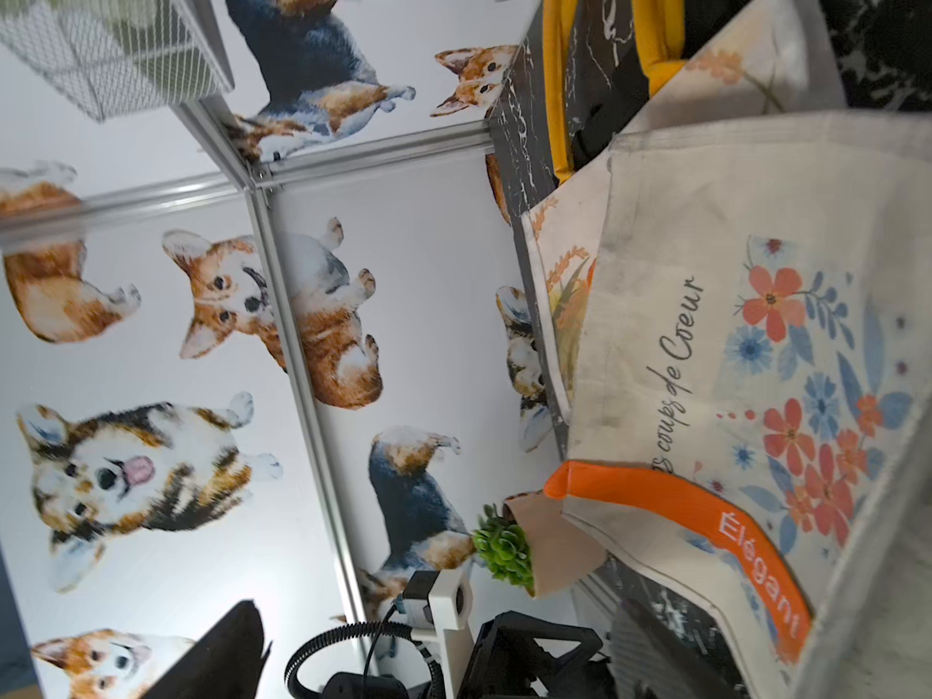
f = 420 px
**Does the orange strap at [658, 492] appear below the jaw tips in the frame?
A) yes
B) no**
B

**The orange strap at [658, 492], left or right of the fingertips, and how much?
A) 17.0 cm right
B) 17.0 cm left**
A

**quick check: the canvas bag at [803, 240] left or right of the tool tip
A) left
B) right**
B

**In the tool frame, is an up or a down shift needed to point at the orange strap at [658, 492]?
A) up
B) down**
B

